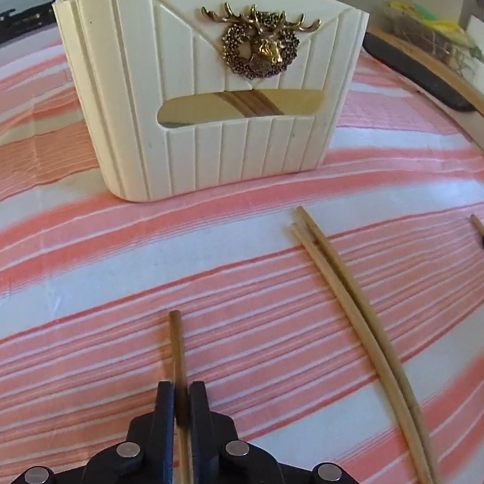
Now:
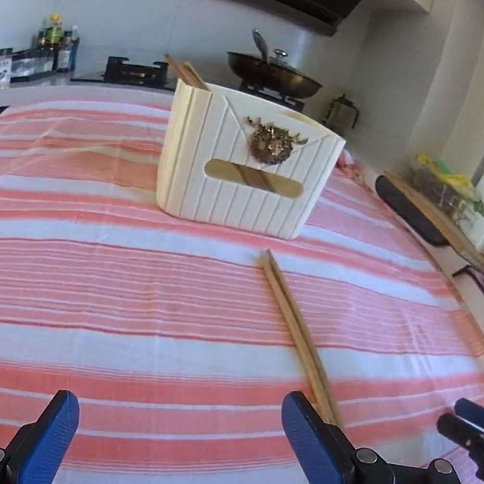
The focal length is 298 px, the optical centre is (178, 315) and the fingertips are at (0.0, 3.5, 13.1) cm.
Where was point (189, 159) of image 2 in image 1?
[125, 113]
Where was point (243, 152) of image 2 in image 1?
[215, 70]
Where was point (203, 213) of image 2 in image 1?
[184, 182]
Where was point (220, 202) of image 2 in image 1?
[204, 158]
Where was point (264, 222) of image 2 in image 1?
[278, 160]
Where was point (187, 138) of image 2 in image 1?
[105, 83]
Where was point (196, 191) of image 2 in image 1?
[159, 157]
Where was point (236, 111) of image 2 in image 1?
[175, 5]
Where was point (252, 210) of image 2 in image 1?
[256, 151]
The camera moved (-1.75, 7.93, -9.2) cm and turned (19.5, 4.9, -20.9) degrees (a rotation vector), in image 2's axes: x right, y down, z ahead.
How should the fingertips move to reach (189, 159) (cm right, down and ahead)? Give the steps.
Same point in image 1: (125, 113)
Lens distortion: noticeable, but triangulation still works here
Without the rotation = (125, 113) rotated by (-19.5, -4.9, 20.9) degrees = (157, 226)
Shift in y = 226 - 159 = 67 px
Pixels from centre = 226 - 315 = -89 px
Depth = (focal length * move down - pixels from centre * move ahead) / shift = (298 * 7.93 - (-89) * (-9.2)) / 67 = (2363.14 - 818.8) / 67 = 1544.34 / 67 = 23.0 cm
Right of the camera ≈ 1.0 cm
Down from the camera ≈ -13.4 cm
From the fingertips = (right, down, depth) - fingertips = (1.0, -13.4, 23.0) - (0.0, 3.5, 13.1) = (1.0, -16.9, 9.9) cm
Is that point where the fingertips would close? no
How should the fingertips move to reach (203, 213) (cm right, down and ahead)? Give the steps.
Same point in image 1: (184, 182)
Lens distortion: small
Without the rotation = (184, 182) rotated by (-19.5, -4.9, 20.9) degrees = (185, 295)
Shift in y = 295 - 213 = 82 px
Pixels from centre = 295 - 315 = -20 px
Depth = (focal length * move down - pixels from centre * move ahead) / shift = (298 * 7.93 - (-20) * (-9.2)) / 82 = (2363.14 - 184) / 82 = 2179.14 / 82 = 26.6 cm
Right of the camera ≈ 2.4 cm
Down from the camera ≈ -9.5 cm
From the fingertips = (right, down, depth) - fingertips = (2.4, -9.5, 26.6) - (0.0, 3.5, 13.1) = (2.4, -13.0, 13.5) cm
Is that point where the fingertips would close? no
